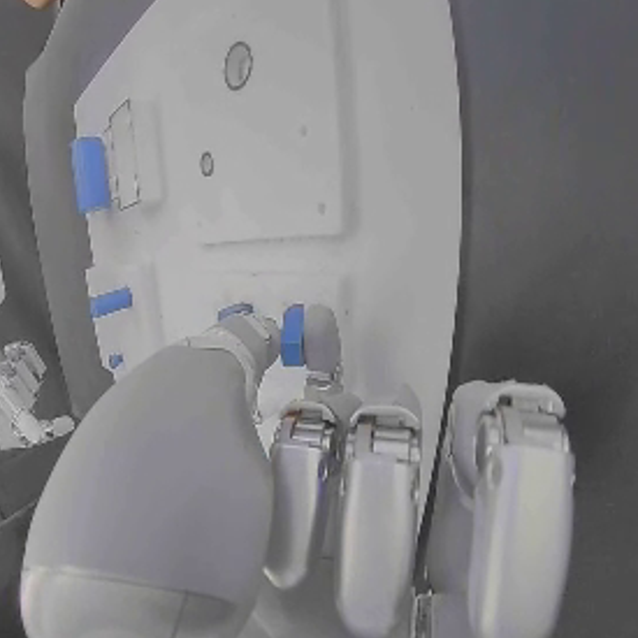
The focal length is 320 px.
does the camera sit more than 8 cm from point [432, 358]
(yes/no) Yes.
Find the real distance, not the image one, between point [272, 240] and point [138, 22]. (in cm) approx 21.2 cm
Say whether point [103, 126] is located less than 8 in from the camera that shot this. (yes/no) No.
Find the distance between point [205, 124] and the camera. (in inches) Around 6.9 in.
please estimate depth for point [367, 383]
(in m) Estimated at 0.161 m.
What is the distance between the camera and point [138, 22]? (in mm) The depth is 201 mm.
